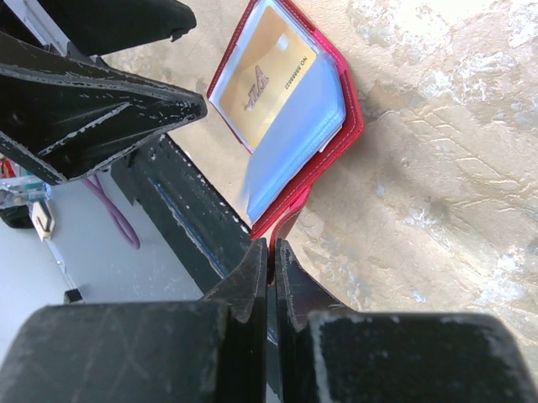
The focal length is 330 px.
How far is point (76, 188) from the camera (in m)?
0.560
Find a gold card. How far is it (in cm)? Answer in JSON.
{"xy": [277, 58], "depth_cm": 22.1}
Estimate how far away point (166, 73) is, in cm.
32.3
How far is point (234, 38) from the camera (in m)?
0.246
